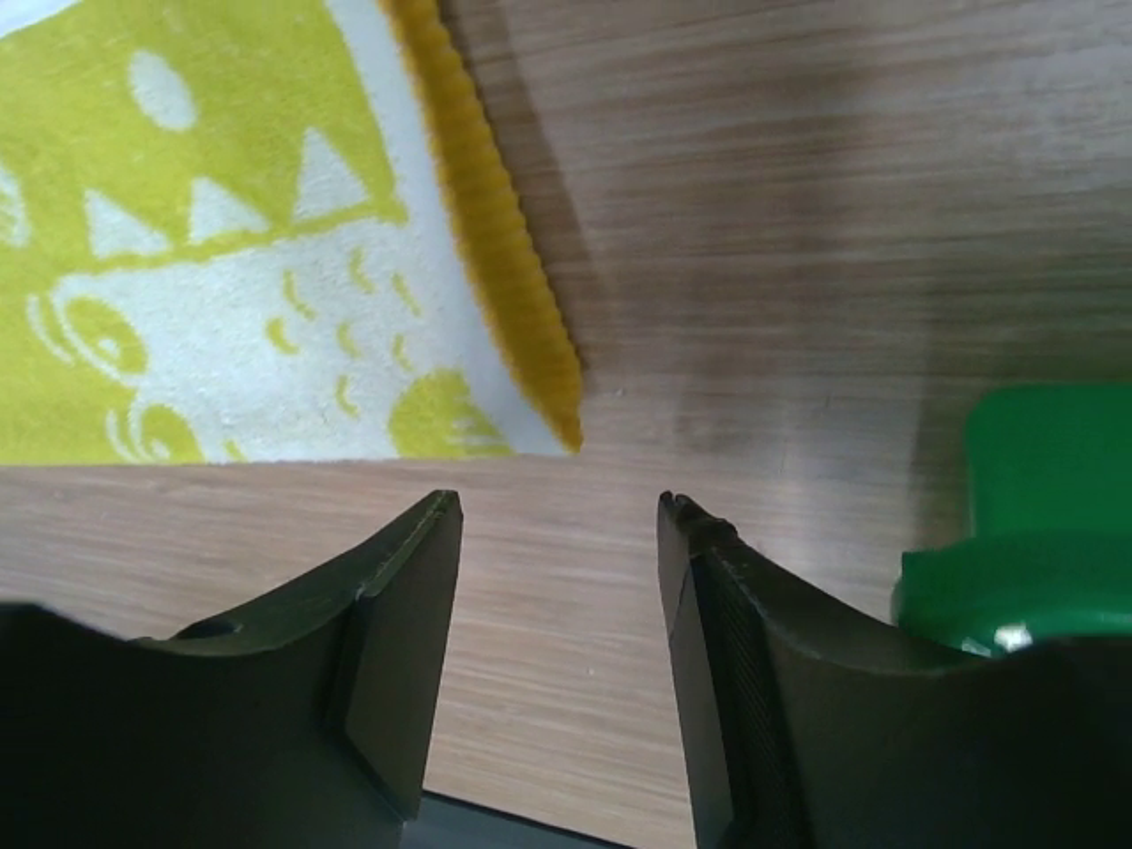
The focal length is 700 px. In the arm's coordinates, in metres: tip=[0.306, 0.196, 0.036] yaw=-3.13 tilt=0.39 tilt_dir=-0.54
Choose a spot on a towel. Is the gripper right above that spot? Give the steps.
Towel: pixel (269, 257)
Where the gripper would land: (588, 445)
Error right in the picture ≈ -0.076 m
Error up in the picture ≈ 0.039 m
Picture right, in the arm's axes = (cos(yaw), sin(yaw)) = (cos(-3.13), sin(-3.13)) = (-1.000, -0.012)
Picture up, in the arm's axes = (-sin(yaw), cos(yaw)) = (0.012, -1.000)
Move = error right × picture right + error up × picture up = -0.076 × (-1.000, -0.012) + 0.039 × (0.012, -1.000) = (0.076, -0.038) m
New position = tip + move = (0.306, 0.196) + (0.076, -0.038) = (0.382, 0.158) m
Length of the move = √(0.076² + (-0.038)²) = 0.085 m
Lined up (within 0.02 m)? 0.085 ≥ 0.02, so no
